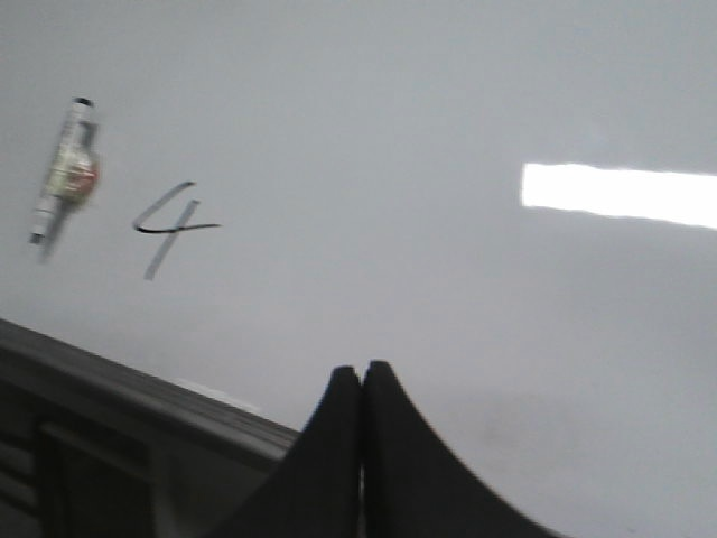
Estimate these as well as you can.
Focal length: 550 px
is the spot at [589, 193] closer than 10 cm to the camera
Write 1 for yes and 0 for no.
0
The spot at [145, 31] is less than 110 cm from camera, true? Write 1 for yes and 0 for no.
1
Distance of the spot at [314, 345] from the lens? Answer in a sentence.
I'd estimate 32.8 cm.
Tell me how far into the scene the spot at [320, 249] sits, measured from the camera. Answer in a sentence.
The depth is 35.2 cm.
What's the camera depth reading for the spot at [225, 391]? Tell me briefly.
Approximately 33.6 cm.
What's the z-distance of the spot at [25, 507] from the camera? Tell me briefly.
55.1 cm or so.
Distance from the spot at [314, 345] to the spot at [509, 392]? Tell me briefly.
Somewhere around 11.5 cm.
